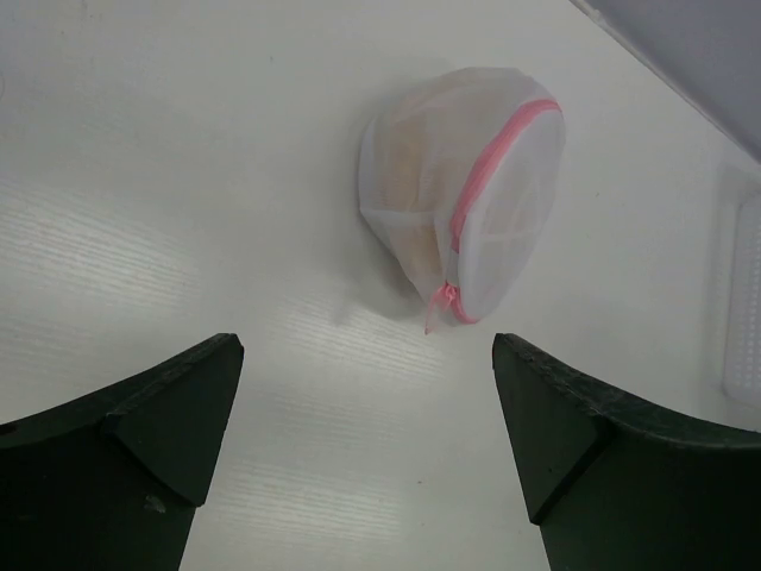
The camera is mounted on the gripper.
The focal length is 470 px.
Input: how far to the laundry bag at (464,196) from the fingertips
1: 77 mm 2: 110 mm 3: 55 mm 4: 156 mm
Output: 4
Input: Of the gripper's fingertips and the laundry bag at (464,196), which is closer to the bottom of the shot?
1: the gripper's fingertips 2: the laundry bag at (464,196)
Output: 1
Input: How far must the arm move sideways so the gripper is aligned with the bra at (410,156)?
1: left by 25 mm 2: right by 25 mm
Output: 2
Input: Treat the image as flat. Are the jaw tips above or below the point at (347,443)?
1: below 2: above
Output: 2
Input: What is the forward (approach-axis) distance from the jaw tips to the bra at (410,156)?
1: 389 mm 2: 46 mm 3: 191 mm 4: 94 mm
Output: 3
